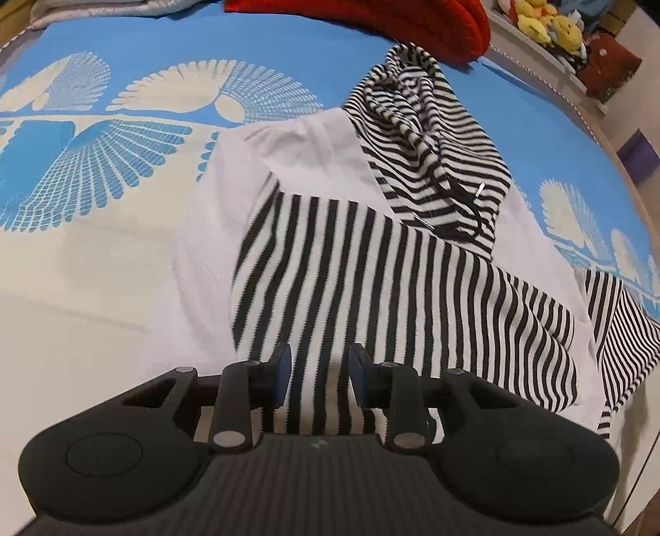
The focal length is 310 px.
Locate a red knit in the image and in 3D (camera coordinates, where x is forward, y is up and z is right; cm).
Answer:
(412, 20), at (45.1, 52.6, 18.9)

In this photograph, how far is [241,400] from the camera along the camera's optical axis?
0.08 meters

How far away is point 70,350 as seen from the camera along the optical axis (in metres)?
0.16

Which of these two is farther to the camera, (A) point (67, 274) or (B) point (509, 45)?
(B) point (509, 45)

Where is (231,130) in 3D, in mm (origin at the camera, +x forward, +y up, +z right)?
(265, 140, -86)

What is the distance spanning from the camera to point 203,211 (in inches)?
8.72

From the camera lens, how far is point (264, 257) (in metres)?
0.22

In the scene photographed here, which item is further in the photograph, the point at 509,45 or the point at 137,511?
the point at 509,45

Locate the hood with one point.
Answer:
(429,136)

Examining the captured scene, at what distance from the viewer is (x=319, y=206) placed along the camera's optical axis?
254 millimetres

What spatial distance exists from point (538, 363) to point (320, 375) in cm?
22.7

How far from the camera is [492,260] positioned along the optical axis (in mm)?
290

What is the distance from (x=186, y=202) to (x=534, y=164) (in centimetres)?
56.0

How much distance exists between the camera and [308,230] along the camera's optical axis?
242 millimetres

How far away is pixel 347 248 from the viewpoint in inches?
9.62

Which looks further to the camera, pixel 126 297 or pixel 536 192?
pixel 536 192

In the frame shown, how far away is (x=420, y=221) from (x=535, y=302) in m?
0.16

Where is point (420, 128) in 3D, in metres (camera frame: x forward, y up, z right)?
(0.344, 0.187, 0.126)

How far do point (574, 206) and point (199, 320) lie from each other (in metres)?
0.64

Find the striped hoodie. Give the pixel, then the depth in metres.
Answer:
(371, 264), 0.244 metres
